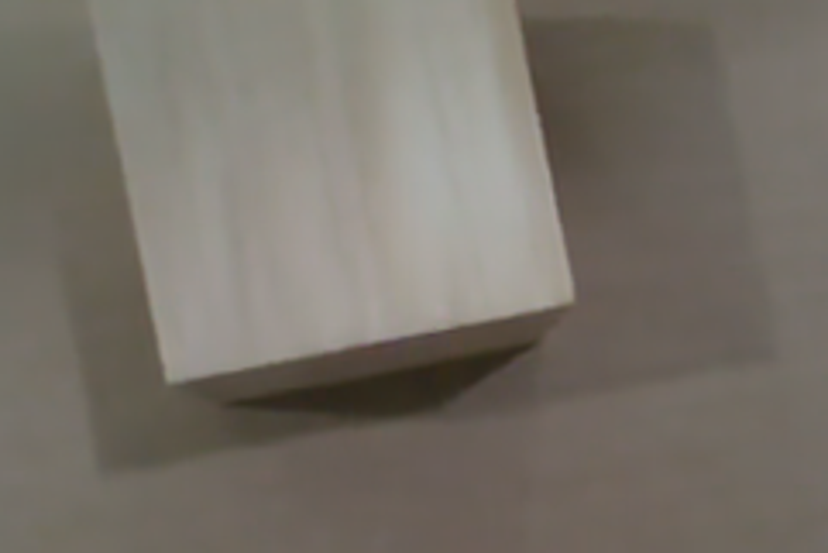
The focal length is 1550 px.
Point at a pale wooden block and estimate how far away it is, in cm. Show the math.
Pixel: (314, 42)
Edges: (129, 188), (533, 107)
Size in pixels = √((533 - 129)² + (188 - 107)²) = 412 px
Actual size ≈ 5.8 cm
Distance from the camera = focal length · actual size / size in pixels = 1550 · 5.8 / 412 = 21.8 cm
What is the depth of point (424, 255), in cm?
21.8
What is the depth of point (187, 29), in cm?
21.8
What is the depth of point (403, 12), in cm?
21.9
